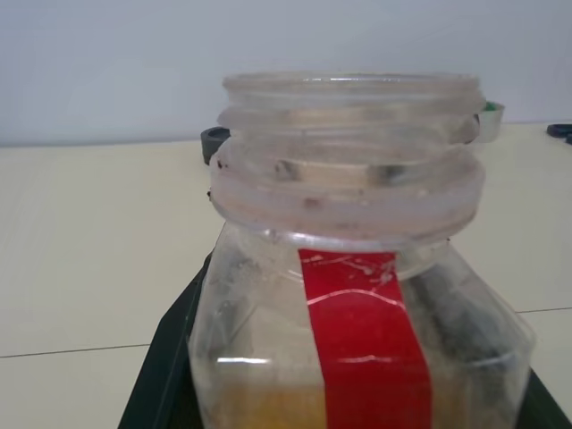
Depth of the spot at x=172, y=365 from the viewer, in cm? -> 6.4
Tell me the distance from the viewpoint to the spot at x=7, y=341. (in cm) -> 22.3
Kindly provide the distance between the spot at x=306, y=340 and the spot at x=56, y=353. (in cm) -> 20.2
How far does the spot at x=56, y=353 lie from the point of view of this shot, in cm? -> 21.4
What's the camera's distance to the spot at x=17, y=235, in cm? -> 34.0
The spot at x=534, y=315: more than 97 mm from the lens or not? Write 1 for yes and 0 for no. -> 1
